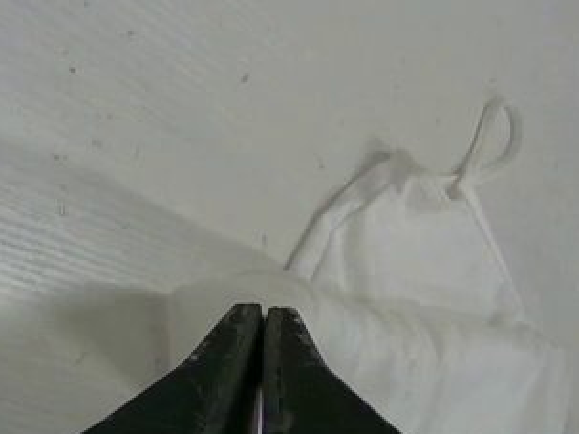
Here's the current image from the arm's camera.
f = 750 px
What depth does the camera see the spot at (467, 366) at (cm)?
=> about 38.8cm
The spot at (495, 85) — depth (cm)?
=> about 46.6cm
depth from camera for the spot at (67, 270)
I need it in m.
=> about 0.228m
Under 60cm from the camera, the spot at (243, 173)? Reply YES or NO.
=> YES
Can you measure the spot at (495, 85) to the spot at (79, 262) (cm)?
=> about 31.9cm
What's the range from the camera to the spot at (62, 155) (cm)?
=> about 23.0cm
